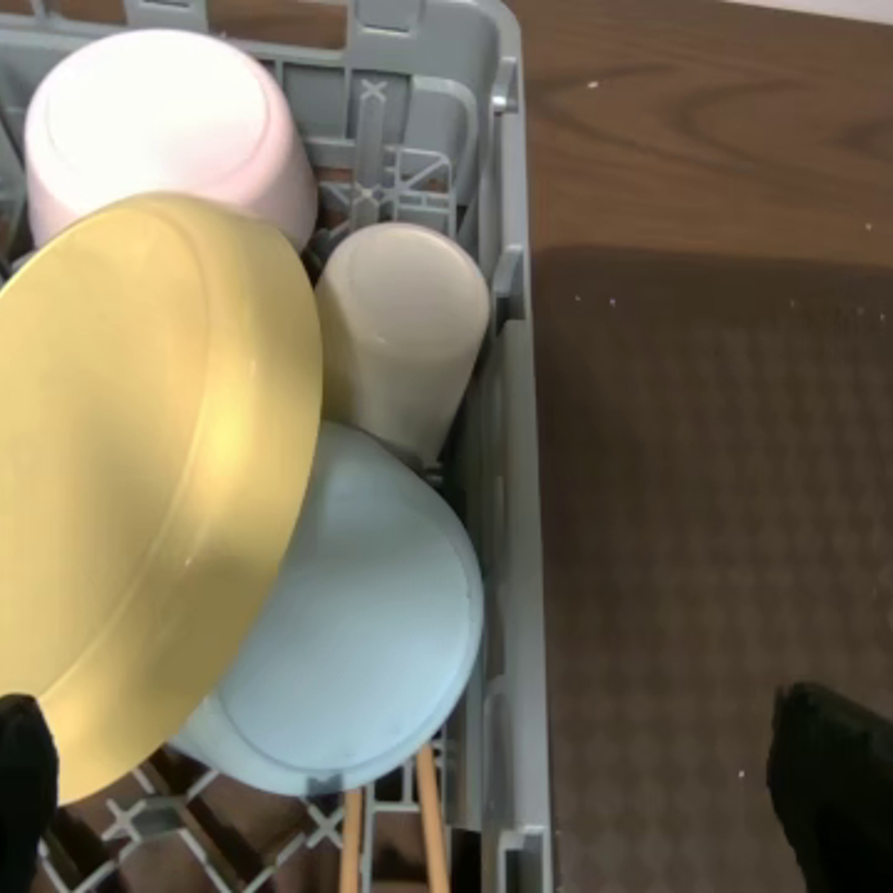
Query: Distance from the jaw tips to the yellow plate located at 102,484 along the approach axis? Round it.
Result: 0.10 metres
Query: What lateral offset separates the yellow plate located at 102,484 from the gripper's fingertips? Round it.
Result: left 0.07 metres
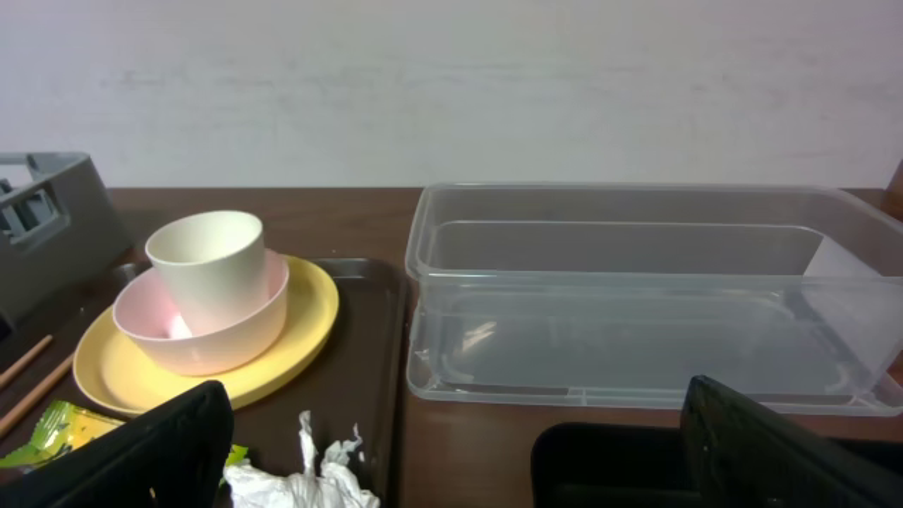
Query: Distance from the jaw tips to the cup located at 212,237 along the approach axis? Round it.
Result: 0.23 metres
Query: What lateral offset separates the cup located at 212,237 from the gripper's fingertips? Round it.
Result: left 0.17 metres
